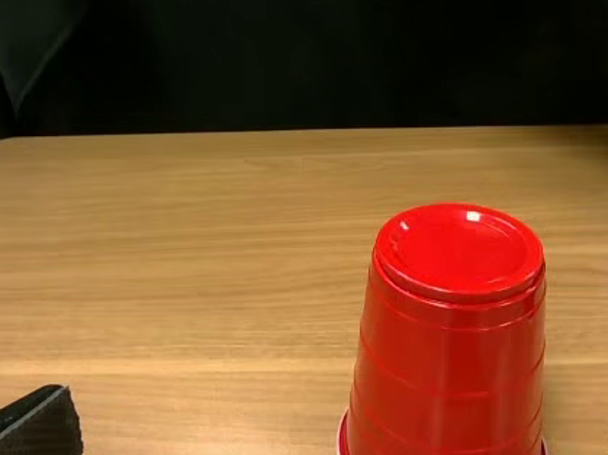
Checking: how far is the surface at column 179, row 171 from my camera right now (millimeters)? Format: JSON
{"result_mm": 540}
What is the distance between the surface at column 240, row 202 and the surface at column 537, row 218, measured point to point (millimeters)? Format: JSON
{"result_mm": 240}
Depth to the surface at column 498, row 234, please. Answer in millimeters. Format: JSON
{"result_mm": 209}
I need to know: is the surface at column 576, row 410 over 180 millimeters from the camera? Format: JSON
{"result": true}
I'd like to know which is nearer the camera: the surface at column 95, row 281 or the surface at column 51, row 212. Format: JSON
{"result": "surface at column 95, row 281"}
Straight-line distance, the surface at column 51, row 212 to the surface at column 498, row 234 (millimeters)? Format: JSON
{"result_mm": 395}
